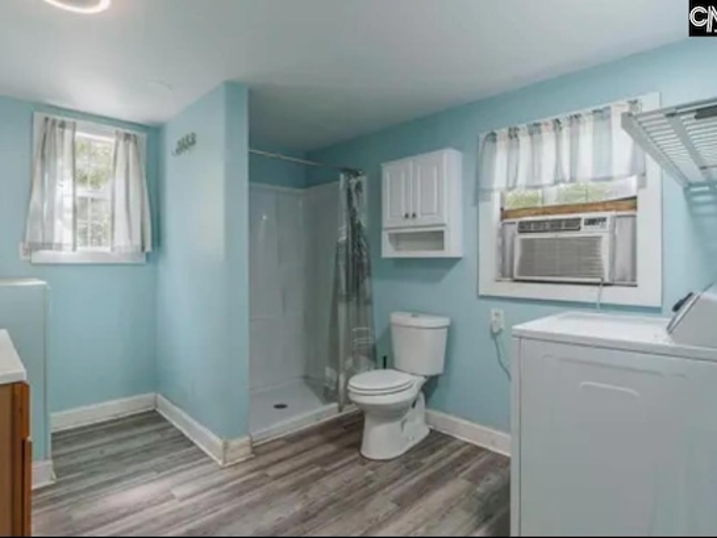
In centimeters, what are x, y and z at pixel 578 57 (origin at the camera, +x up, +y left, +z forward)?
(106, -109, 225)

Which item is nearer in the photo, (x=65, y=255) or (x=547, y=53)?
(x=547, y=53)

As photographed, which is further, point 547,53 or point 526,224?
point 526,224

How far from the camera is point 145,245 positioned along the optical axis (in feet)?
10.3

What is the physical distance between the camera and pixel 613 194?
7.63ft

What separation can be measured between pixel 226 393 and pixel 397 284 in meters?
1.46

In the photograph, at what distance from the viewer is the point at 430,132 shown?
308cm

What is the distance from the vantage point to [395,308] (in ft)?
10.9

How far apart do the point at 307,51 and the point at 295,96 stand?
0.60 meters

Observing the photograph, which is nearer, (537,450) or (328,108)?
(537,450)

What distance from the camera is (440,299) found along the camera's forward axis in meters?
3.04

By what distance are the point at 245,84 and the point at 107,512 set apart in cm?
232

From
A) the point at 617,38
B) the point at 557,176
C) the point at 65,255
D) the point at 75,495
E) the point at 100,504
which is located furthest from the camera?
the point at 65,255

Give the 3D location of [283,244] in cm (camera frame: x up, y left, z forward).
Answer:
(23, 71, 409)

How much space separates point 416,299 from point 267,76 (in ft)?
5.77

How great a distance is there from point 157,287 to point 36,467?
1.49m

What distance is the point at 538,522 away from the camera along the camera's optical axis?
0.67m

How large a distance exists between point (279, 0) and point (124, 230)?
81.7 inches

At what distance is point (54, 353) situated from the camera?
2856mm

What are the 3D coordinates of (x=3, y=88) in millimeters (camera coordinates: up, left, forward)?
(1068, 2105, 2501)

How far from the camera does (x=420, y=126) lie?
3.14 m

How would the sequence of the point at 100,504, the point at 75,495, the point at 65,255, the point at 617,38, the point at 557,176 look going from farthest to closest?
1. the point at 65,255
2. the point at 557,176
3. the point at 617,38
4. the point at 75,495
5. the point at 100,504

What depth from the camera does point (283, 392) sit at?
12.4 feet
